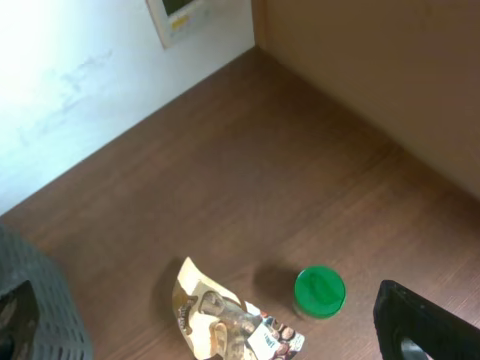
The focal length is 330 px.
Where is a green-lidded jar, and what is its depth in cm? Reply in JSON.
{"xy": [319, 285], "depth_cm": 42.8}
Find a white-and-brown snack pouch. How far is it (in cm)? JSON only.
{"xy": [228, 329], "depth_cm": 46.0}
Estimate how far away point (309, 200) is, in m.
0.577
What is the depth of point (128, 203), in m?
0.643
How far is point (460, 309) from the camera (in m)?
0.456
